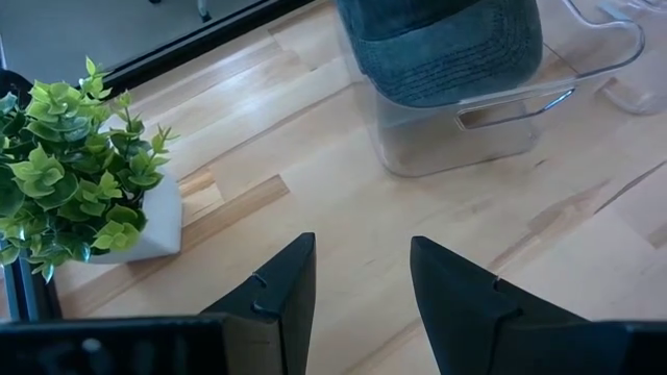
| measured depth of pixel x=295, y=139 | 32.0 cm |
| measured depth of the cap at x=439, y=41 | 24.0 cm |
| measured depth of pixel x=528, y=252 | 25.8 cm |
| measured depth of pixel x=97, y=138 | 19.9 cm |
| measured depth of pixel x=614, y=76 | 31.8 cm |
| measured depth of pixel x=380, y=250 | 26.9 cm |
